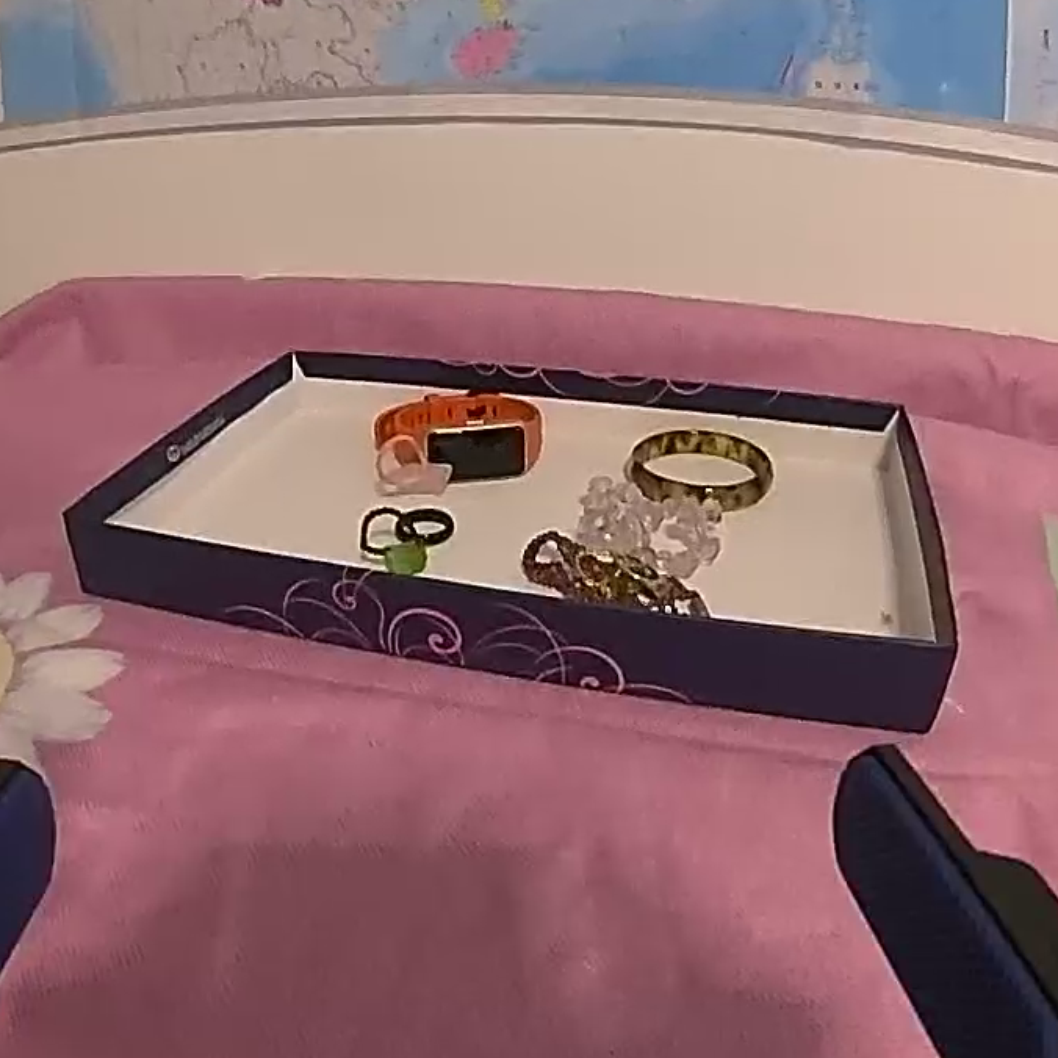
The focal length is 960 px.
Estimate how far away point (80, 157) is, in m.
0.59
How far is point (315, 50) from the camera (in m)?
0.51
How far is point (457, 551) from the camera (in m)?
0.36
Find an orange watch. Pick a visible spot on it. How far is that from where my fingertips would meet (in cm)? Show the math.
Where the fingertips would meet: pixel (446, 764), depth ≈ 12.9 cm
Orange watch: pixel (481, 437), depth ≈ 39.8 cm
Ahead = object depth - fingertip depth = 39.8 - 12.9 = 26.9 cm
Right of the fingertips ≈ 1.6 cm
Down from the fingertips ≈ -6.2 cm
Distance = sqrt(ahead^2 + right^2 + down^2) = sqrt(26.9^2 + 1.6^2 + (-6.2)^2) = 27.7 cm
